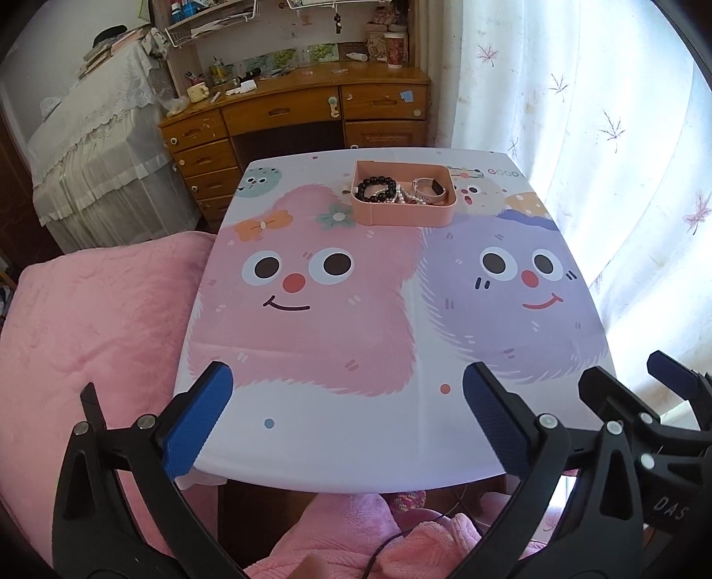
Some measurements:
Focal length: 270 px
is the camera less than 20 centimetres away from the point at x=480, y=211 nope
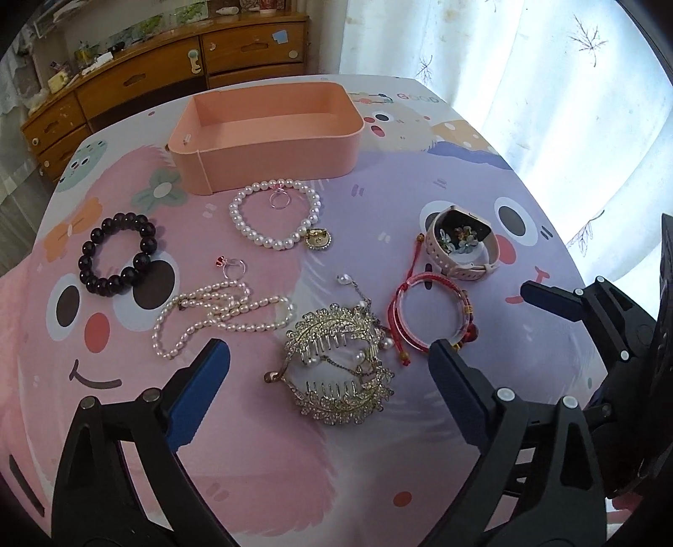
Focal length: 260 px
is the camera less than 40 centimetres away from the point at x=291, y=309 yep
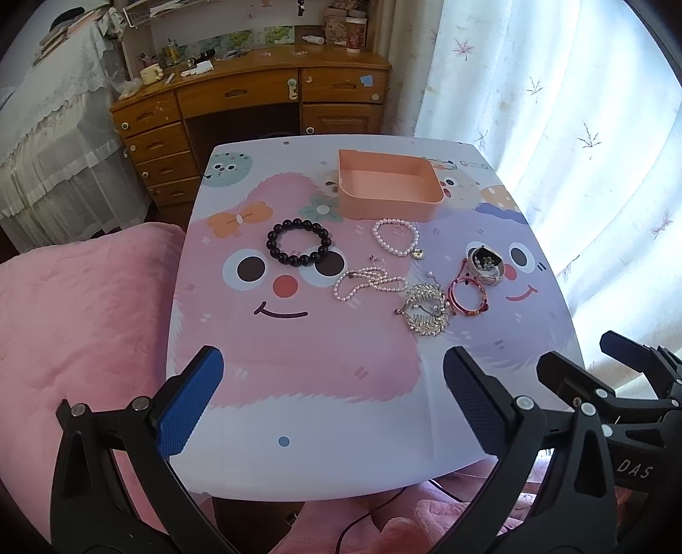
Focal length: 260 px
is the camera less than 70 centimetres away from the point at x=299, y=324 yep
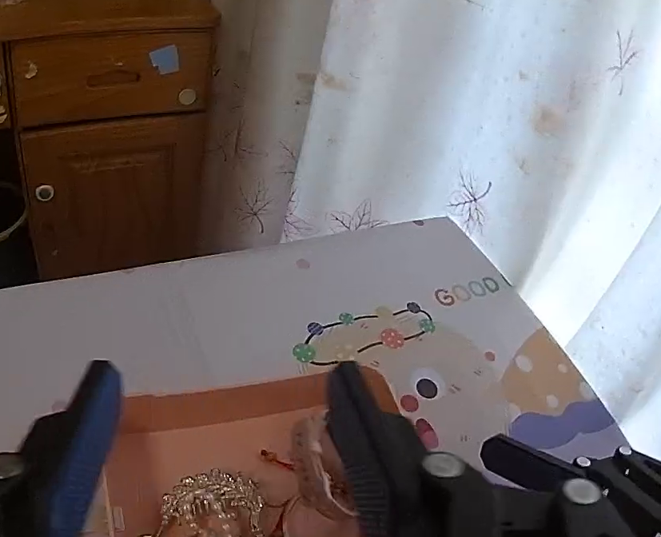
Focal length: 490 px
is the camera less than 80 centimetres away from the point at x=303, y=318 yep
